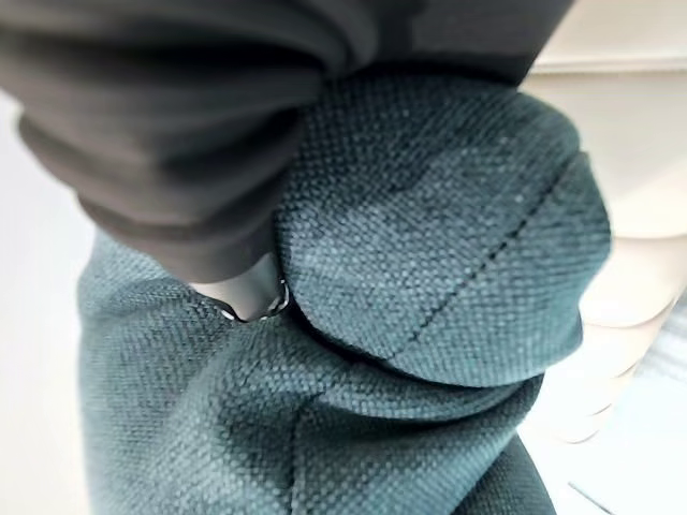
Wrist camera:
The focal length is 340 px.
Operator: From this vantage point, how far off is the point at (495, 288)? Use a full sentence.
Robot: From the viewpoint of this photo, the point at (495, 288) is 6.8 centimetres away.
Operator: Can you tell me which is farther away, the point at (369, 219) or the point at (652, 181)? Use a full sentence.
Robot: Comparing how far the point at (369, 219) and the point at (652, 181) are from the camera, the farther is the point at (652, 181).
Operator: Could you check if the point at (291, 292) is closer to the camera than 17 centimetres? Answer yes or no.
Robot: Yes.
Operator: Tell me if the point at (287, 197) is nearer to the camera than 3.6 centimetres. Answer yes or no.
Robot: No.
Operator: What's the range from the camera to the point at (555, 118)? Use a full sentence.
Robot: Looking through the camera, the point at (555, 118) is about 6.7 centimetres away.
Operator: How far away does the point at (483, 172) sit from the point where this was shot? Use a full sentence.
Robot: The point at (483, 172) has a depth from the camera of 6.5 centimetres.
